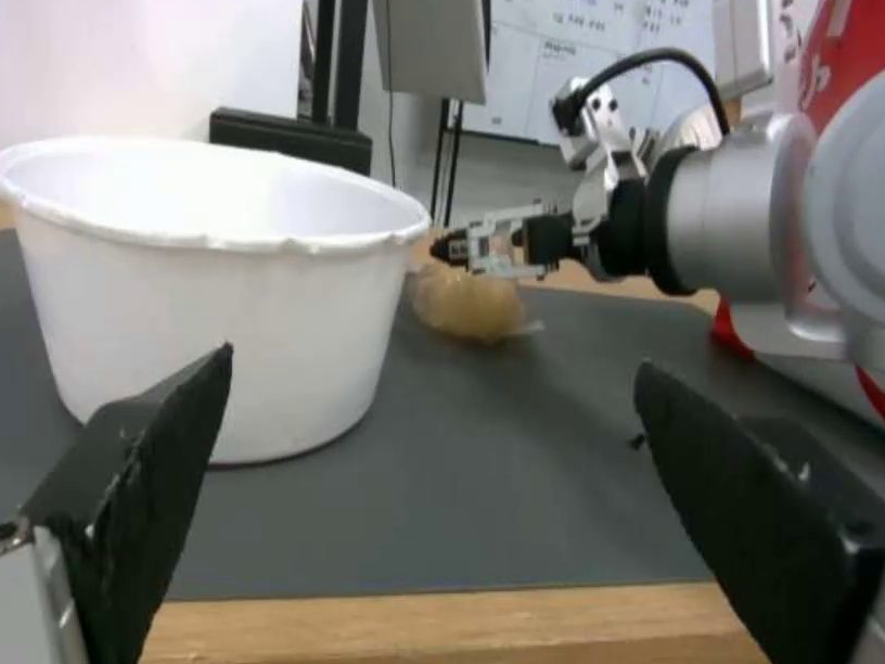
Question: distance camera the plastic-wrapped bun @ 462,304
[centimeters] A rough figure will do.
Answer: 44cm

